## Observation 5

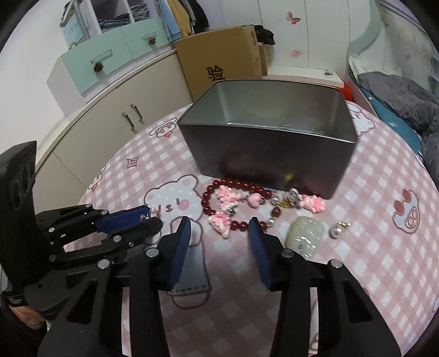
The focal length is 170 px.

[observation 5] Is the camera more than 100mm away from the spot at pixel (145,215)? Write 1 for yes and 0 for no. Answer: 1
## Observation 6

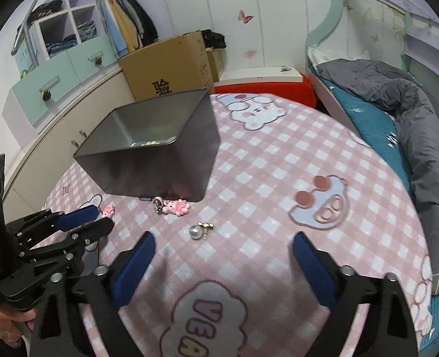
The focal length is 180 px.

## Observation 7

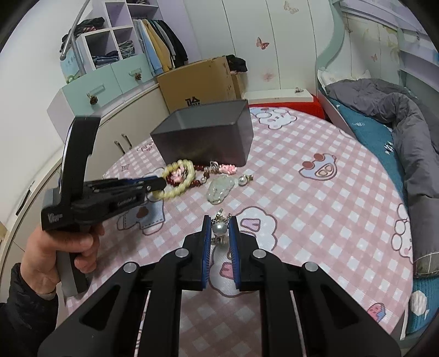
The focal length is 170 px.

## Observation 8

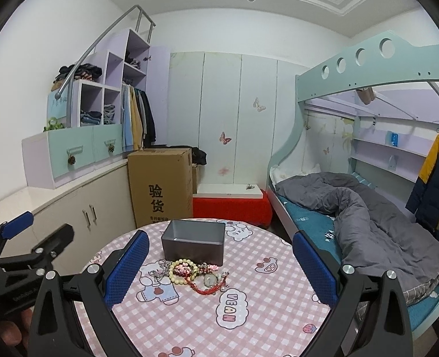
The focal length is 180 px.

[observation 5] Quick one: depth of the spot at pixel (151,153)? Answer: 233mm
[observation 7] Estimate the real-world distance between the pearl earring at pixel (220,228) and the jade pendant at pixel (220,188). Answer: 92mm
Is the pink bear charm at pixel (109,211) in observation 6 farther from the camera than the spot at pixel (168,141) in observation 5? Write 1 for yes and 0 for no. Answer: 0
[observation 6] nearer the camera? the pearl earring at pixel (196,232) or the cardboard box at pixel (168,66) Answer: The pearl earring
